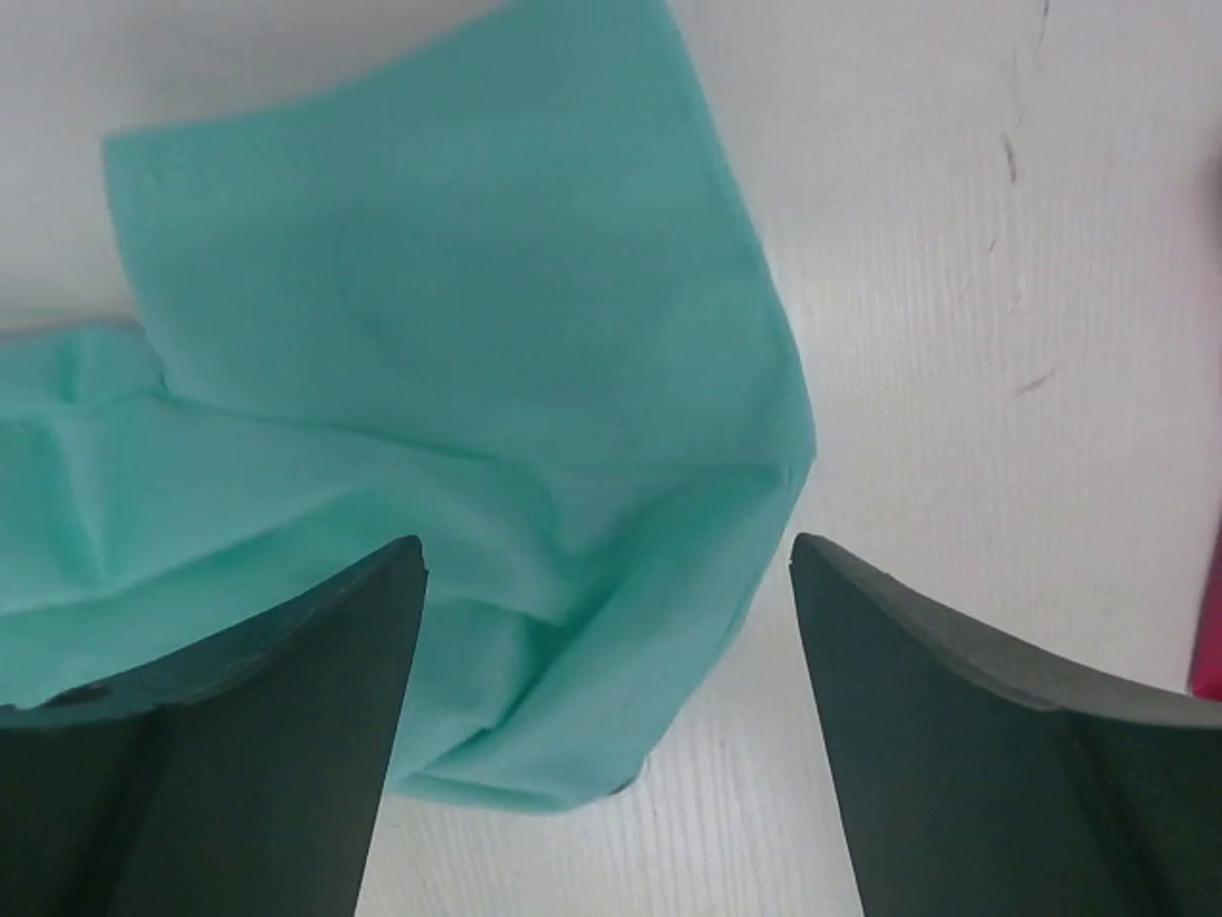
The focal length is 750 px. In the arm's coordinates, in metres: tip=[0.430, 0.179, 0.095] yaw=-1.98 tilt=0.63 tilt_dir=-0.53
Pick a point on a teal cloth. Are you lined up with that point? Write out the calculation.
Teal cloth: pixel (455, 297)
Where the gripper would land if lowered vertically: (588, 464)
Gap right in the picture ≈ -0.036 m
Gap up in the picture ≈ 0.049 m
Picture right, in the arm's axes = (cos(yaw), sin(yaw)) = (cos(-1.98), sin(-1.98)) = (-0.398, -0.917)
Picture up, in the arm's axes = (-sin(yaw), cos(yaw)) = (0.917, -0.398)
Move = gap right × picture right + gap up × picture up = -0.036 × (-0.398, -0.917) + 0.049 × (0.917, -0.398) = (0.059, 0.014) m
Goal = tip + move = (0.430, 0.179) + (0.059, 0.014) = (0.489, 0.193) m
Length of the move = √(0.059² + 0.014²) = 0.061 m
Lined up (within 0.02 m)? 0.061 ≥ 0.02, so no
